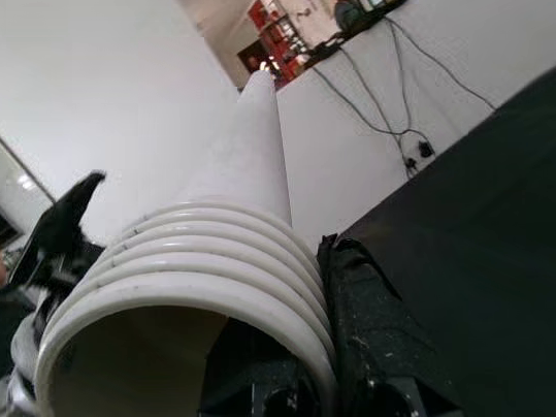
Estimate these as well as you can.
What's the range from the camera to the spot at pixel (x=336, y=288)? About 72 millimeters from the camera.
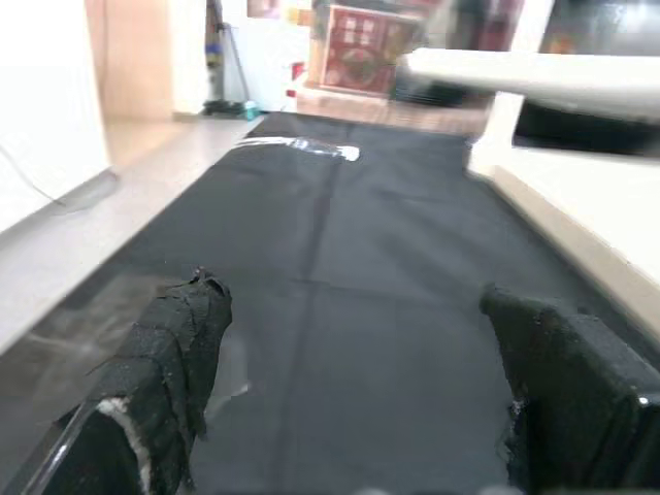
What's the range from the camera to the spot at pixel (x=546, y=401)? About 76 millimeters from the camera.
